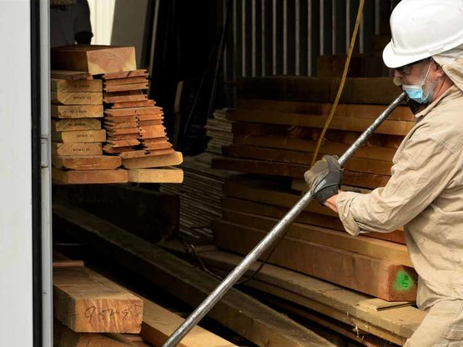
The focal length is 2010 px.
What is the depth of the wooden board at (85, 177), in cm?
811.0
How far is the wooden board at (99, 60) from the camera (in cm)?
815.9
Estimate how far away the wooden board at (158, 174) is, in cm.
824.3
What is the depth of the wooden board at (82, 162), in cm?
809.6
